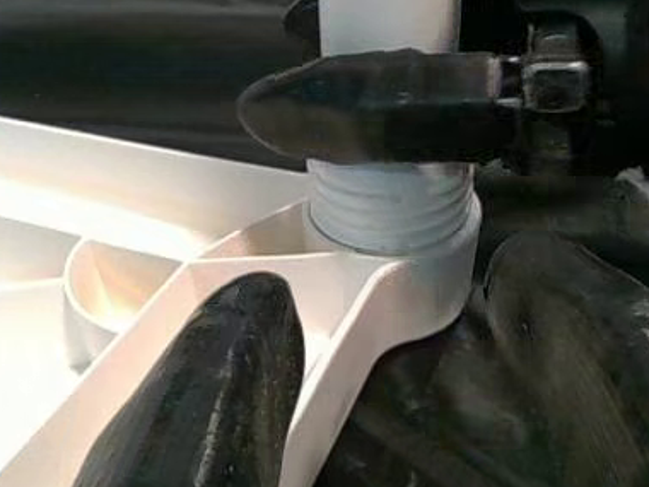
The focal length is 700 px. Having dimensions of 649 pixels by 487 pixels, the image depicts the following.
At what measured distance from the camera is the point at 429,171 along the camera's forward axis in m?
0.180

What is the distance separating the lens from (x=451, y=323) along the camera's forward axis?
0.716 feet

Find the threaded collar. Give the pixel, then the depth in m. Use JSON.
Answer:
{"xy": [390, 209], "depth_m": 0.186}

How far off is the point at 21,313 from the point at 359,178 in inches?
4.44

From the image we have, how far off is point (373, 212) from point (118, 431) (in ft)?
0.422

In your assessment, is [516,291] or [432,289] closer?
[516,291]

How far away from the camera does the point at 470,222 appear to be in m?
0.204

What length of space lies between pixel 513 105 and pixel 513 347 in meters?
0.076

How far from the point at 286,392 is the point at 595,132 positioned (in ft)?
0.374

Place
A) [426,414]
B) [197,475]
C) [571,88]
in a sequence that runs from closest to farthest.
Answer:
[197,475], [571,88], [426,414]

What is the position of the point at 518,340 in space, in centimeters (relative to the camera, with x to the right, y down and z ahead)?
(2.6, 1.3, 9.5)

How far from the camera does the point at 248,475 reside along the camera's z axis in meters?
0.066

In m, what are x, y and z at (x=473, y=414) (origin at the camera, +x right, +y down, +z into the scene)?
(0.041, 0.047, 0.195)

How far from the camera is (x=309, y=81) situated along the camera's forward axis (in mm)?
167

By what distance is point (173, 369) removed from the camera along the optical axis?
0.071 meters

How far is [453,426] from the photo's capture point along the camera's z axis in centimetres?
19.3

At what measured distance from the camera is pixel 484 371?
20.4 cm
